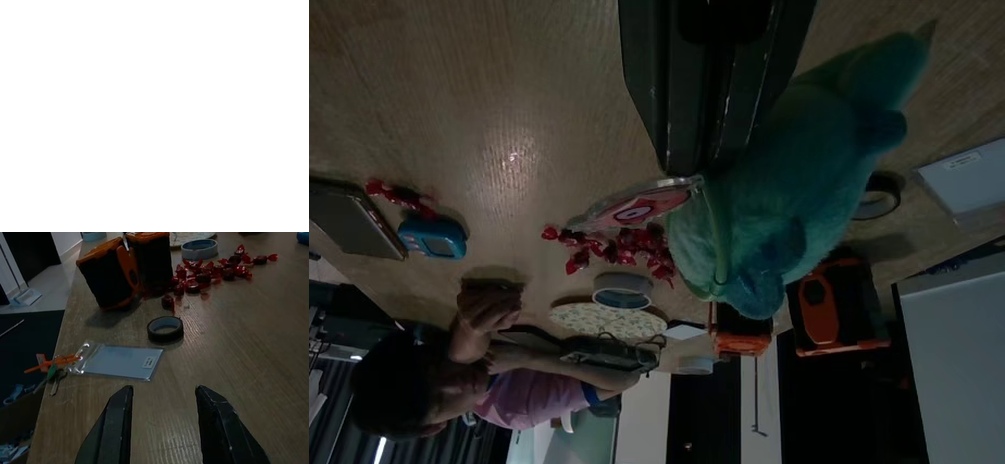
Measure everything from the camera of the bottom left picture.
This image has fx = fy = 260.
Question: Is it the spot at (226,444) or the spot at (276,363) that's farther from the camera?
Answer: the spot at (276,363)

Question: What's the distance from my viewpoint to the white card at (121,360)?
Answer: roughly 31.6 centimetres

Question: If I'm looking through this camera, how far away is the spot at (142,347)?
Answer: roughly 33.4 centimetres

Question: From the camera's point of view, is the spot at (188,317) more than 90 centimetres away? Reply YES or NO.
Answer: NO

